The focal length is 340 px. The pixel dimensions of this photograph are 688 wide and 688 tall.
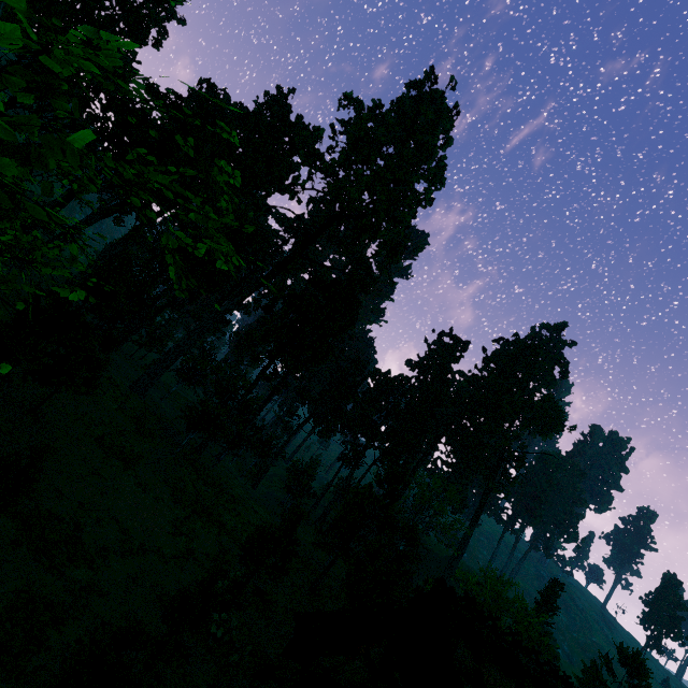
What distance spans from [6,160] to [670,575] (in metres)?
116

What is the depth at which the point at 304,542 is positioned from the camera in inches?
1479

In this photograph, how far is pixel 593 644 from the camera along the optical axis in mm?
78125

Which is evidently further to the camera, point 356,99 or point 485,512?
point 485,512

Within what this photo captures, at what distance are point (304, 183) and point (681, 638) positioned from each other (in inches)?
4301

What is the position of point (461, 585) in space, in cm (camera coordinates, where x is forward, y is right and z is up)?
(2106, 721, -1478)

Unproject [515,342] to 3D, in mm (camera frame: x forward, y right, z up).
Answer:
(57562, 28691, 270)

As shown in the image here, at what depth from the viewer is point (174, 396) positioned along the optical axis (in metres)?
51.9

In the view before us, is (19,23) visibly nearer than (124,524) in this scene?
Yes

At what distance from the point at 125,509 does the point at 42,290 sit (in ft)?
39.1

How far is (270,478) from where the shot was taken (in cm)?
5812

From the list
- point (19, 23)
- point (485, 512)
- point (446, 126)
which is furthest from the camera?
point (485, 512)

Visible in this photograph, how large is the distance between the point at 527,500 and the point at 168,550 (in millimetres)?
83405

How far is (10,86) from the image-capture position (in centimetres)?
212

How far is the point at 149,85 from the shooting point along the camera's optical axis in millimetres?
29469

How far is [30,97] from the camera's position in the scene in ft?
7.06

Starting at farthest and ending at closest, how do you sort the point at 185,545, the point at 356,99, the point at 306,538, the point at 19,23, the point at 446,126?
the point at 446,126, the point at 306,538, the point at 356,99, the point at 185,545, the point at 19,23

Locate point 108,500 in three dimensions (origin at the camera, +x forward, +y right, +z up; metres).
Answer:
(18.17, -12.46, -8.26)

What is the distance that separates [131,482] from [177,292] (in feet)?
66.6

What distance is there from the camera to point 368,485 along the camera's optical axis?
27.2m

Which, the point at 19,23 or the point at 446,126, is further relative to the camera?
the point at 446,126

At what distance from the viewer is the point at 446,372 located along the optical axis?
5647 centimetres

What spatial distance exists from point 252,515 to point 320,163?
3641 centimetres
